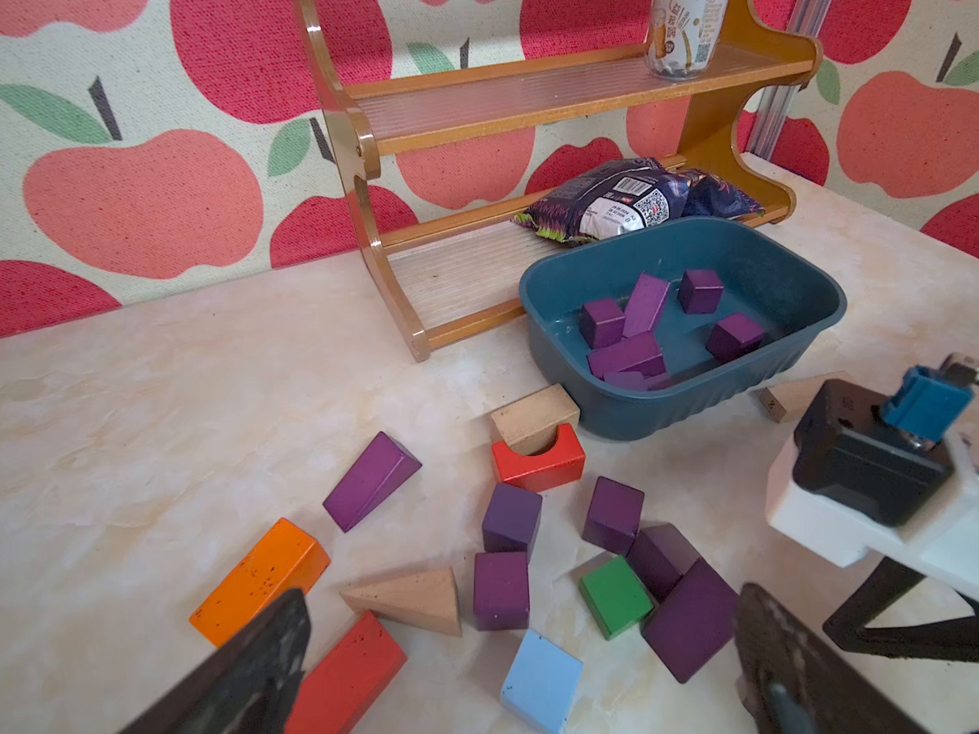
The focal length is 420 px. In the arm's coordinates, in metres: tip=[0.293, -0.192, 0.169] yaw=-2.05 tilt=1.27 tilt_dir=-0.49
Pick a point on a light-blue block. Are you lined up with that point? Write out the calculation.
Light-blue block: pixel (542, 678)
Spot straight below the gripper: (515, 712)
Gap right in the image ~ 0.013 m
Gap up in the image ~ 0.011 m
Image right, in the arm's axes = (cos(yaw), sin(yaw)) = (cos(-2.05), sin(-2.05)) = (-0.461, -0.887)
Image up, in the arm's axes = (-sin(yaw), cos(yaw)) = (0.887, -0.461)
Move = gap right * image right + gap up * image up = 0.013 * (-0.461, -0.887) + 0.011 * (0.887, -0.461) = (0.004, -0.017) m
New position = tip + move = (0.293, -0.192) + (0.004, -0.017) = (0.297, -0.209) m
Distance to move = sqrt(0.004**2 + (-0.017)**2) = 0.017 m
Lined up (within 0.02 m)? 0.017 < 0.02, so yes
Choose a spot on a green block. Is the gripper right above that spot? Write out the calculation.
Green block: pixel (613, 592)
Spot straight below the gripper: (515, 712)
Gap right in the image ~ 0.055 m
Gap up in the image ~ 0.052 m
Image right, in the arm's axes = (cos(yaw), sin(yaw)) = (cos(-2.05), sin(-2.05)) = (-0.461, -0.887)
Image up, in the arm's axes = (-sin(yaw), cos(yaw)) = (0.887, -0.461)
Move = gap right * image right + gap up * image up = 0.055 * (-0.461, -0.887) + 0.052 * (0.887, -0.461) = (0.021, -0.073) m
New position = tip + move = (0.293, -0.192) + (0.021, -0.073) = (0.314, -0.265) m
Distance to move = sqrt(0.021**2 + (-0.073)**2) = 0.076 m
Lined up (within 0.02 m)? 0.076 >= 0.02, so no
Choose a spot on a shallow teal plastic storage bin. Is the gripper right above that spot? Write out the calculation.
Shallow teal plastic storage bin: pixel (776, 287)
Spot straight below the gripper: (515, 712)
Gap right in the image ~ 0.235 m
Gap up in the image ~ 0.281 m
Image right, in the arm's axes = (cos(yaw), sin(yaw)) = (cos(-2.05), sin(-2.05)) = (-0.461, -0.887)
Image up, in the arm's axes = (-sin(yaw), cos(yaw)) = (0.887, -0.461)
Move = gap right * image right + gap up * image up = 0.235 * (-0.461, -0.887) + 0.281 * (0.887, -0.461) = (0.141, -0.338) m
New position = tip + move = (0.293, -0.192) + (0.141, -0.338) = (0.434, -0.530) m
Distance to move = sqrt(0.141**2 + (-0.338)**2) = 0.366 m
Lined up (within 0.02 m)? 0.366 >= 0.02, so no
